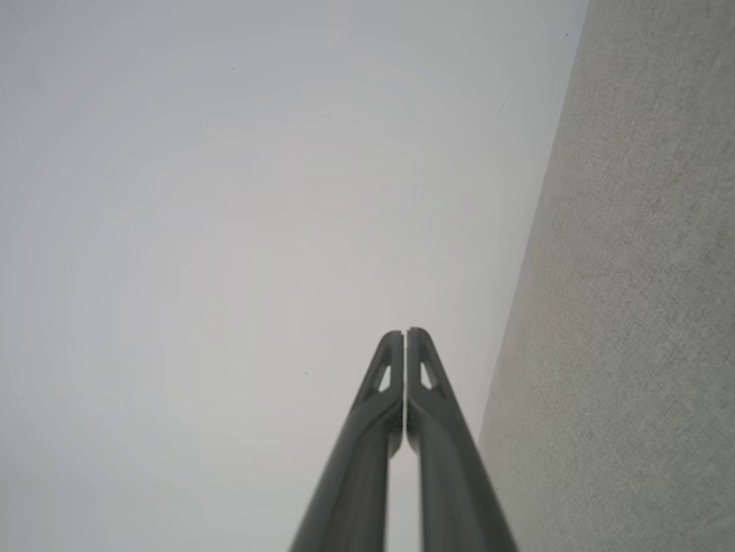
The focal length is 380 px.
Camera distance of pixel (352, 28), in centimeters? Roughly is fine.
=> Estimated at 44 cm.
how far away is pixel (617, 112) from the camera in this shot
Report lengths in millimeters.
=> Roughly 220 mm.
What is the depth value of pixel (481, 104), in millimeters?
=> Maybe 482 mm.
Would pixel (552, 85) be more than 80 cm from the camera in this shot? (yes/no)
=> No
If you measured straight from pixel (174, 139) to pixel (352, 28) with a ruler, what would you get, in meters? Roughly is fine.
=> ~0.26 m
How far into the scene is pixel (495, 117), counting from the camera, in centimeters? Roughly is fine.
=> Approximately 49 cm.
